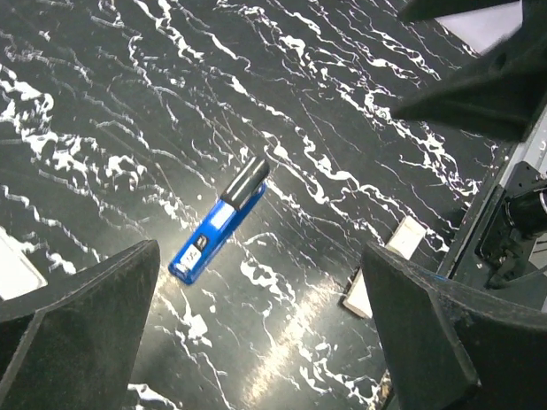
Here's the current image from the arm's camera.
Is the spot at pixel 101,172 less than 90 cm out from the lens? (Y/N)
Y
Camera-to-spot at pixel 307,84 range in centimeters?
Around 50.0 cm.
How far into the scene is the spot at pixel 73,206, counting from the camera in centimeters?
I'd estimate 36.0 cm.
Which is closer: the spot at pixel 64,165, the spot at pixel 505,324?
Pretty sure it's the spot at pixel 505,324.
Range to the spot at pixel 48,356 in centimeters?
It's roughly 7.1 cm from the lens.
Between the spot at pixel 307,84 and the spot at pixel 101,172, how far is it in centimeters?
Somewhere around 30.1 cm.
